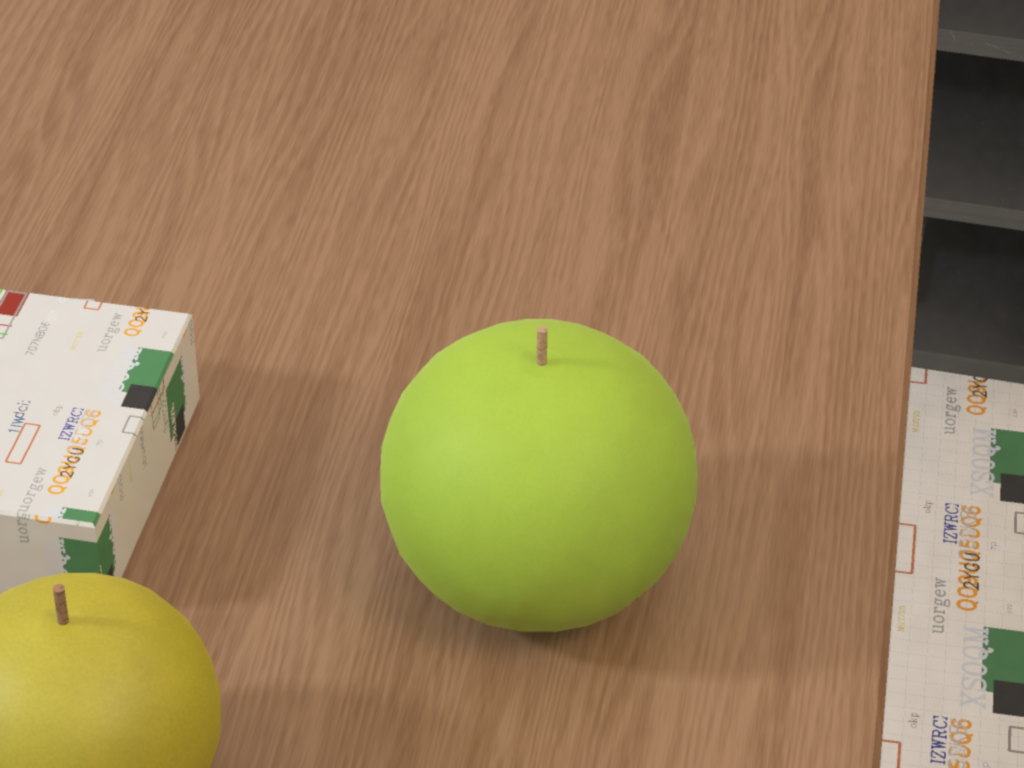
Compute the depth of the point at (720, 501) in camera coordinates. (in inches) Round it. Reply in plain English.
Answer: The point at (720, 501) is at a depth of 26 in.
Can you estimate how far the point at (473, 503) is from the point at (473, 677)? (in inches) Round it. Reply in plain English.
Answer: A string stretched from the point at (473, 677) to the point at (473, 503) would measure 2 in.
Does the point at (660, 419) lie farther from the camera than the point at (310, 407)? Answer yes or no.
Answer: no
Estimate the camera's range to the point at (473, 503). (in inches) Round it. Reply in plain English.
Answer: Seen from the camera, the point at (473, 503) lies at a depth of 23 in.
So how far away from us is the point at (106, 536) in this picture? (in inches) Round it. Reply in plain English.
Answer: In camera coordinates, the point at (106, 536) has a depth of 25 in.
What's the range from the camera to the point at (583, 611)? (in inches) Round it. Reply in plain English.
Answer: The point at (583, 611) is at a depth of 24 in.
